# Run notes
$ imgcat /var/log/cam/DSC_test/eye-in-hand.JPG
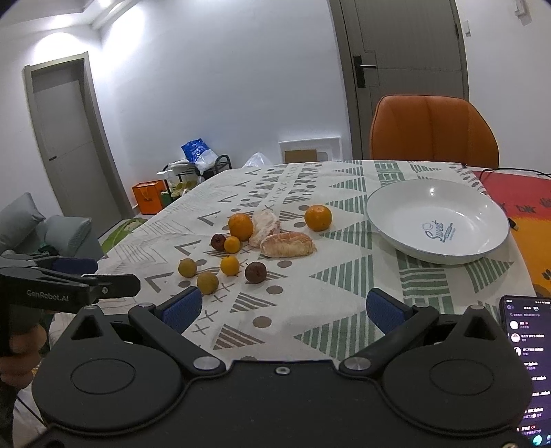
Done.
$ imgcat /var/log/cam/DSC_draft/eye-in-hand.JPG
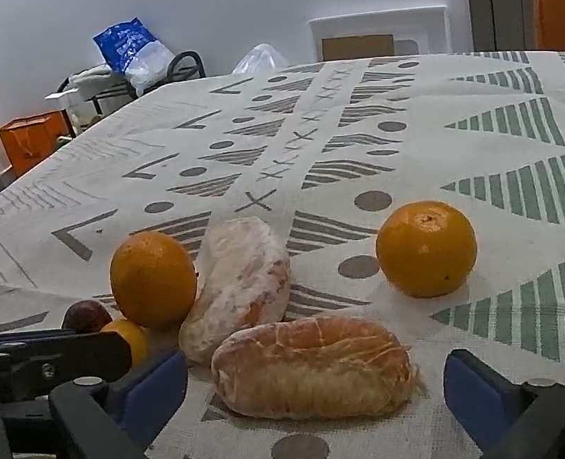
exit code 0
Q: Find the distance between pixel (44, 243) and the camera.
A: 31.4 cm
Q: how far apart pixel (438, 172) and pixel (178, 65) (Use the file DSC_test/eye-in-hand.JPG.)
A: 217.9 cm
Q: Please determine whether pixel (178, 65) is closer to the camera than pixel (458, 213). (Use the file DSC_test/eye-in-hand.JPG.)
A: no
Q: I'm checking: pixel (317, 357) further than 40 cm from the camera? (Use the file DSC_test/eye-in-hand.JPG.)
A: no
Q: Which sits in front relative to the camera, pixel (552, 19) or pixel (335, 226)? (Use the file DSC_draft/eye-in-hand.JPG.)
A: pixel (335, 226)
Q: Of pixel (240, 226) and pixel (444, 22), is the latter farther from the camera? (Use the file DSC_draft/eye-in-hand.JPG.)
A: yes
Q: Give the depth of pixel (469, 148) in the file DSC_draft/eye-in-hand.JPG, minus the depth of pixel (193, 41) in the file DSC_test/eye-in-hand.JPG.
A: -131.5 cm
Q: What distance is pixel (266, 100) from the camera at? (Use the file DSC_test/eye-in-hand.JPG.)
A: 175.1 cm
